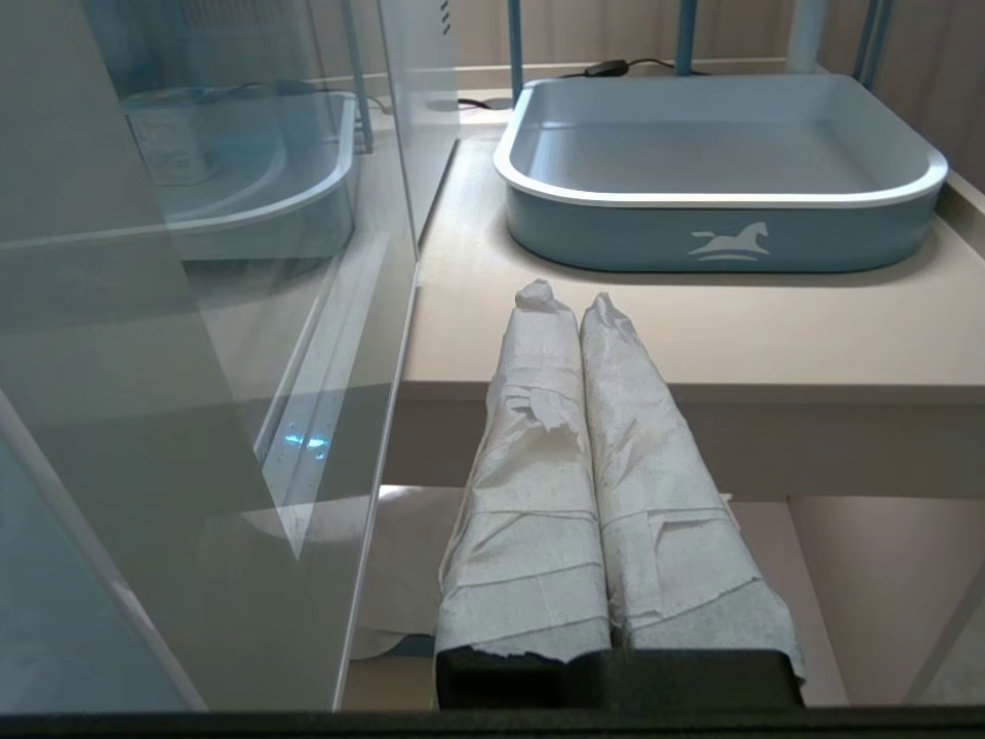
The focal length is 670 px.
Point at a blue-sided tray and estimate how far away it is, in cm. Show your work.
Pixel: (721, 232)
Edge pixels: (497, 173), (948, 173)
Span in pixels = 948 − 497 = 451 px
Real span ≈ 33.3 cm
Depth = focal length × real span / span in pixels = 670 × 33.3 / 451 = 49.5 cm
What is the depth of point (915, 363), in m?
0.40
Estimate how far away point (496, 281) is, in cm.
50.1
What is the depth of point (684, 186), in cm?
63.3
